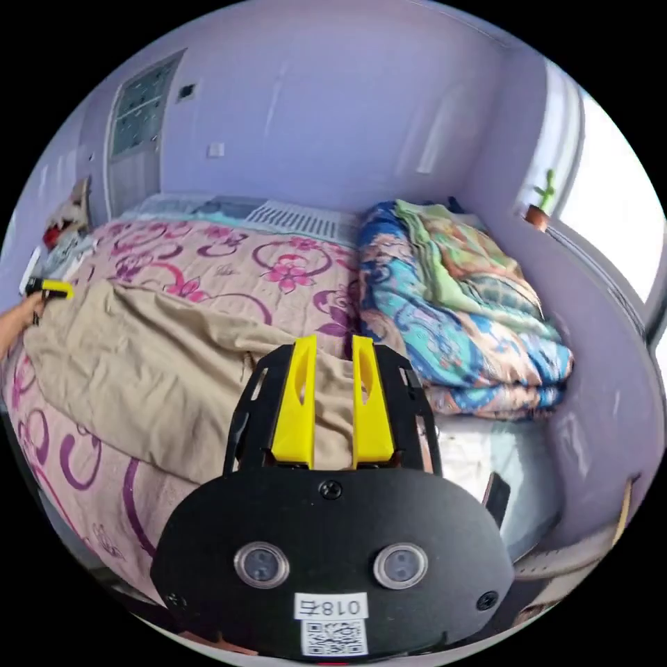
* **range to the spot at (186, 448):** 214 mm.
* **nearest to cam (the spot at (192, 329)|the spot at (262, 187)):** The spot at (192, 329).
* **true distance the spot at (423, 259) to the spot at (501, 308):** 263 mm.
* **camera range to the spot at (286, 266):** 568 mm.
